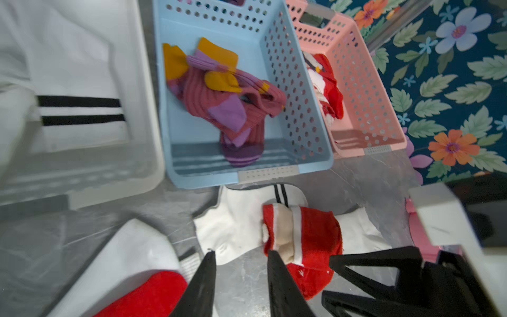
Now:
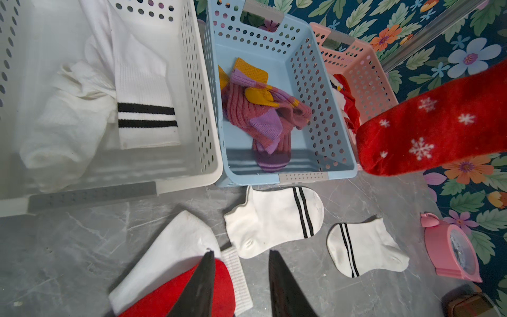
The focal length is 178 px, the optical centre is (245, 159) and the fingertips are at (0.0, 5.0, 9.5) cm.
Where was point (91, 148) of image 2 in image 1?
[4, 153]
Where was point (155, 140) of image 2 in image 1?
[95, 139]
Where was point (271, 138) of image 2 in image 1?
[233, 129]
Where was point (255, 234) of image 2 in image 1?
[229, 238]
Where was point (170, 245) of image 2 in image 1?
[117, 260]
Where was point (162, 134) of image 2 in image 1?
[103, 130]
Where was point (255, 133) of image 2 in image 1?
[221, 123]
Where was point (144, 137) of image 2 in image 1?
[79, 136]
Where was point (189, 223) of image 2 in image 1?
[138, 234]
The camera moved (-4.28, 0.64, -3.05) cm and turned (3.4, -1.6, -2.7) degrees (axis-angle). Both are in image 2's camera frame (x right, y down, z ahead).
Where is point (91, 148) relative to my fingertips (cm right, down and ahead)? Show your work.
Same point in image 1: (4, 153)
Lens distortion: small
Corrected for the turn = (4, 153) rotated by (-3.4, 1.6, 2.7) degrees = (18, 153)
Shift in x = 18 − 91 = -73 px
Pixels from centre = 18 − 245 = -227 px
Depth = (focal length × move right − pixels from centre × move ahead) / shift = (178 × (-4.28) − (-227) × (-3.05)) / (-73) = (-761.84 − 692.35) / (-73) = -1454.19 / (-73) = 19.9 cm
Right of the camera = (x − centre x) × depth / focal length = (91 − 245) × 19.9 / 178 = -17.2 cm
Down from the camera = (y − centre y) × depth / focal length = (148 − 159) × 19.9 / 178 = -1.2 cm
Offset = (right, down, depth) − fingertips = (-17.2, -1.2, 19.9) − (0.0, 5.0, 9.5) = (-17.2, -6.2, 10.4) cm
If I closed now, would that point be between the fingertips? no
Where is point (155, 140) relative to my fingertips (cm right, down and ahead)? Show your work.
Same point in image 1: (95, 139)
Lens distortion: small
Corrected for the turn = (95, 139) rotated by (-3.4, 1.6, 2.7) degrees = (105, 143)
Shift in x = 105 − 155 = -50 px
Pixels from centre = 105 − 245 = -140 px
Depth = (focal length × move right − pixels from centre × move ahead) / shift = (178 × (-4.28) − (-140) × (-3.05)) / (-50) = (-761.84 − 427) / (-50) = -1188.84 / (-50) = 23.8 cm
Right of the camera ≈ -12.0 cm
Down from the camera ≈ -2.3 cm
Offset = (right, down, depth) − fingertips = (-12.0, -2.3, 23.8) − (0.0, 5.0, 9.5) = (-12.0, -7.3, 14.3) cm
If I closed now, would that point be between the fingertips? no
